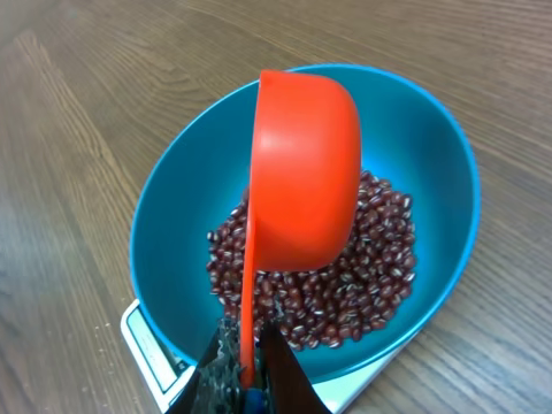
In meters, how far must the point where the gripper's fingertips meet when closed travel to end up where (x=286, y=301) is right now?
0.114

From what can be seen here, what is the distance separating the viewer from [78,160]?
1.398 feet

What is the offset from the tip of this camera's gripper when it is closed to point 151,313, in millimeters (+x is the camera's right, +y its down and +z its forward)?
(-52, 14, 74)

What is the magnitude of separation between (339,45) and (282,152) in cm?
31.5

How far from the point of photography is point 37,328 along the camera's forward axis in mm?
321

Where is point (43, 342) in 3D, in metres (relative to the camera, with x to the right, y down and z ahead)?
(-0.201, 0.117, 0.311)

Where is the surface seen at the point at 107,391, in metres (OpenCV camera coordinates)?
(-0.124, 0.136, 0.268)

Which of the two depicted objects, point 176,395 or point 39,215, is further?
point 39,215

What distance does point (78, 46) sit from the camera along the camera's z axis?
0.585 m

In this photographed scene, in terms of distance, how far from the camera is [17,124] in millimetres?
525

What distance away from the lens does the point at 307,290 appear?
206mm

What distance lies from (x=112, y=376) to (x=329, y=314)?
182 mm

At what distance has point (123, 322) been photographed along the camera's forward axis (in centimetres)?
27.5

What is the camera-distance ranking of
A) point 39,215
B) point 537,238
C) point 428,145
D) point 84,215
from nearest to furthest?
point 428,145
point 537,238
point 84,215
point 39,215

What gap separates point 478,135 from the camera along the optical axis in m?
0.273

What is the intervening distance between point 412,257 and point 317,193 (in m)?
0.115

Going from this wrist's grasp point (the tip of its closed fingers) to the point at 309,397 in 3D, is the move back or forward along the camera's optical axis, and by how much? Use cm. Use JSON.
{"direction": "back", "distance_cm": 3.6}

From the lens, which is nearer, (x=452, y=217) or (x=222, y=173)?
(x=452, y=217)

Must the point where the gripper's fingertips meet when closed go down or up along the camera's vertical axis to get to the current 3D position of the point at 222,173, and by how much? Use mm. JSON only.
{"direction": "up", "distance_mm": 57}

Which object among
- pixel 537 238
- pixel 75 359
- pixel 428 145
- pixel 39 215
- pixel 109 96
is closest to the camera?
pixel 428 145

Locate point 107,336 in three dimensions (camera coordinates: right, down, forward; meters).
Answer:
(-0.135, 0.104, 0.292)

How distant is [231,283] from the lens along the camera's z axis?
217mm

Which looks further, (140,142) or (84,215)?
(140,142)

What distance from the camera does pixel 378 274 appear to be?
19.5 centimetres

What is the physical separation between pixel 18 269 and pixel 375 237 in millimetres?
360

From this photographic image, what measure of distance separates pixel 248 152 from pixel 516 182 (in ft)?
0.574

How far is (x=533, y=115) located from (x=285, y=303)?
218 mm
